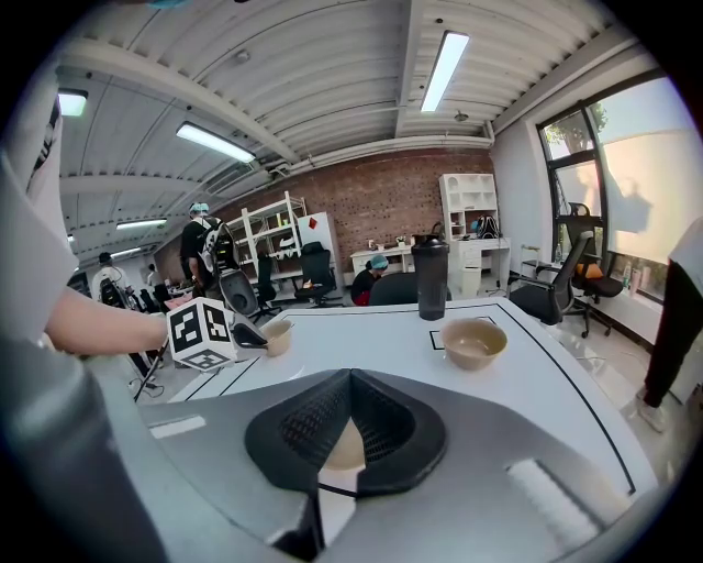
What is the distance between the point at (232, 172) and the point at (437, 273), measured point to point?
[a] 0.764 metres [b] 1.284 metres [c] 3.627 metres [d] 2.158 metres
c
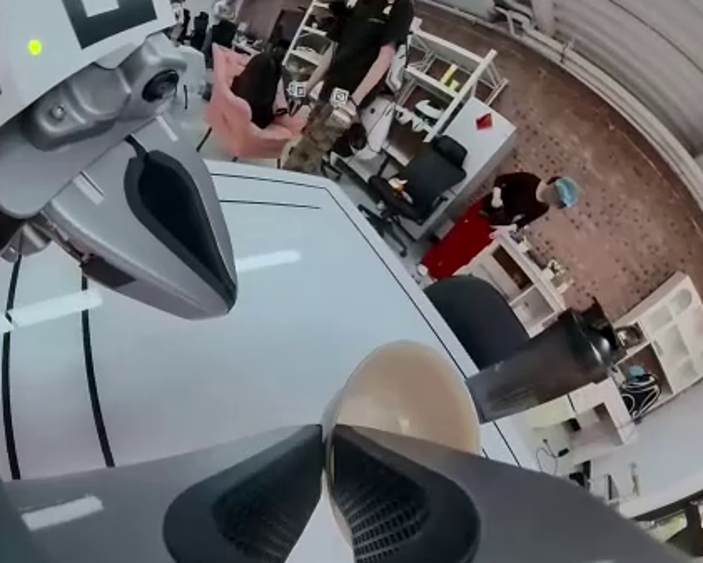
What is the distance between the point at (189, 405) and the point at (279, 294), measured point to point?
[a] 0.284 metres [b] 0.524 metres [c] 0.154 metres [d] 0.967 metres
c
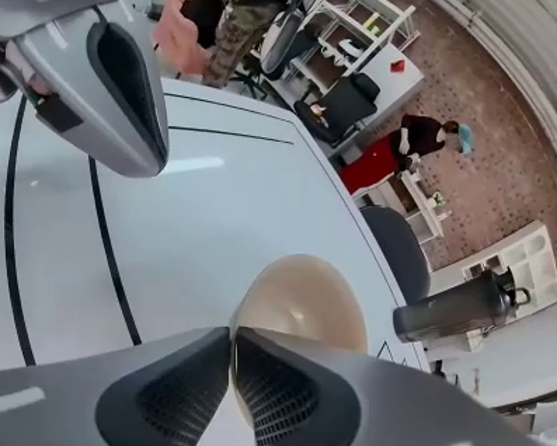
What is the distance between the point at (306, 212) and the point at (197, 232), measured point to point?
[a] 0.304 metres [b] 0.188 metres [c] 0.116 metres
b
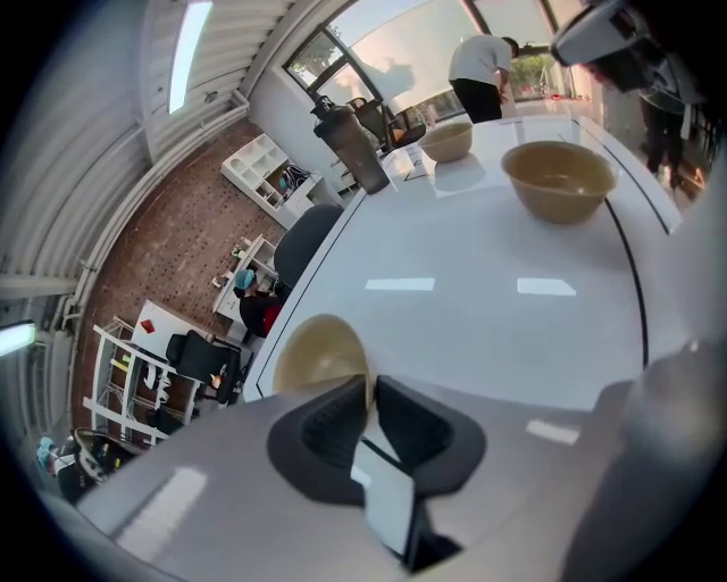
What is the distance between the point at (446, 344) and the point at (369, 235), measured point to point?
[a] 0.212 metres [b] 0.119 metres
a
